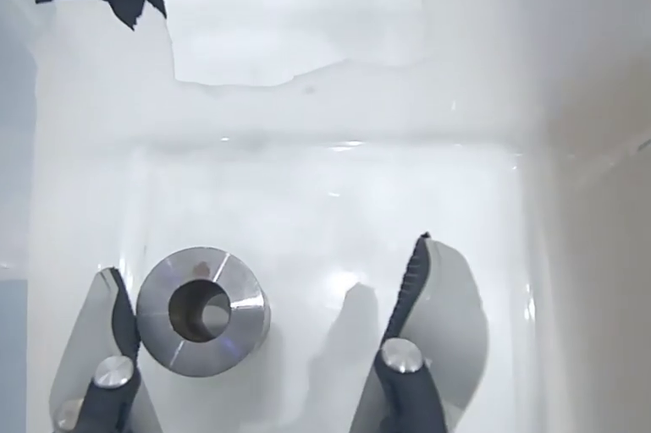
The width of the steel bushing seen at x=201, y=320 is 3.6 centimetres.
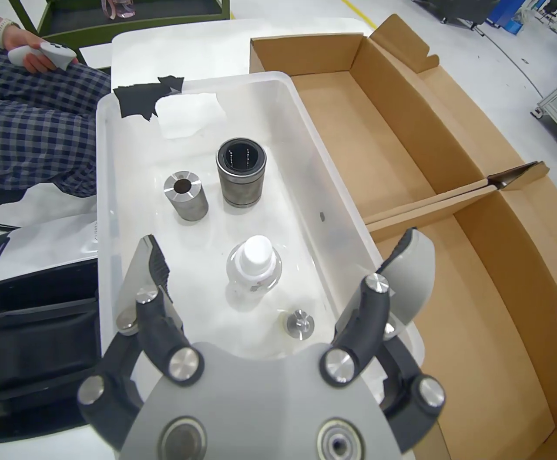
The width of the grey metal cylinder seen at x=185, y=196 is 3.7 centimetres.
